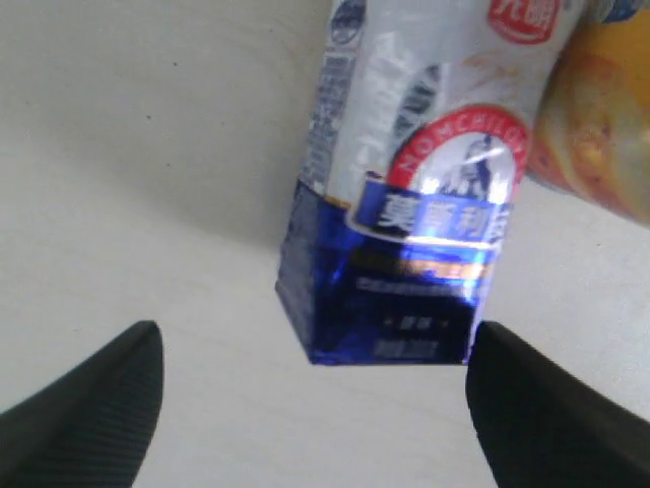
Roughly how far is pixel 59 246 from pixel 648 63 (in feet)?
0.520

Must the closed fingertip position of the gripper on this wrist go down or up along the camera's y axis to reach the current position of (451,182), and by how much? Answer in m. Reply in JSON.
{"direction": "up", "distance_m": 0.040}

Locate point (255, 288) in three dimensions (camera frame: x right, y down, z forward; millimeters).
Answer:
(-22, 21, 164)

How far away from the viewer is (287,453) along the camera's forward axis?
0.184 meters

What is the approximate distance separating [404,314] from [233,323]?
0.075m

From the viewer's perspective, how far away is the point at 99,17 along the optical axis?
136 mm

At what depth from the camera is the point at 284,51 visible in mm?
143

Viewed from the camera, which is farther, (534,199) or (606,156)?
(534,199)

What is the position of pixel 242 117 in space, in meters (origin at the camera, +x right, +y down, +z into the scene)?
(-0.024, -0.031, 0.148)

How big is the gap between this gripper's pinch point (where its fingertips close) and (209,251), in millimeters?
57

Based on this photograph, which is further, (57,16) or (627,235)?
(627,235)

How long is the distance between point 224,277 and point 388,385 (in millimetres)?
71

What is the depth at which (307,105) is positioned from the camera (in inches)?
5.85

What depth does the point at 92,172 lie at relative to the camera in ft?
0.485

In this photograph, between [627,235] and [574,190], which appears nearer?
[574,190]

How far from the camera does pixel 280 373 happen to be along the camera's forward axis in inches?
6.86

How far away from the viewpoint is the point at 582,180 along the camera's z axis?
0.428 feet

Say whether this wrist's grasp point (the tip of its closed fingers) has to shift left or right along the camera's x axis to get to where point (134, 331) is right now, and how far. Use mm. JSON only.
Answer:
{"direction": "left", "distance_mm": 41}

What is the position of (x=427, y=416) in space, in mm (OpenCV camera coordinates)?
(38, 71, 186)

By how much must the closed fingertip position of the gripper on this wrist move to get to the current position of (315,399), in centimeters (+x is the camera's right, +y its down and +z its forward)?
(-0.2, 3.1, 5.9)

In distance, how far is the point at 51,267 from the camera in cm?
15.5

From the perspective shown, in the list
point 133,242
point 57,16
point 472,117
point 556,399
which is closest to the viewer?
point 556,399

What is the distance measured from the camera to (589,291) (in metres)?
0.178

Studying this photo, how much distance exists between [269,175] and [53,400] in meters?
0.088

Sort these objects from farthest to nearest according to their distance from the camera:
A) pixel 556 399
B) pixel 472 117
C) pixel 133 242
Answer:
1. pixel 133 242
2. pixel 472 117
3. pixel 556 399

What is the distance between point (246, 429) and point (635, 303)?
0.146 m

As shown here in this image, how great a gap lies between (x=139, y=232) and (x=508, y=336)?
109mm
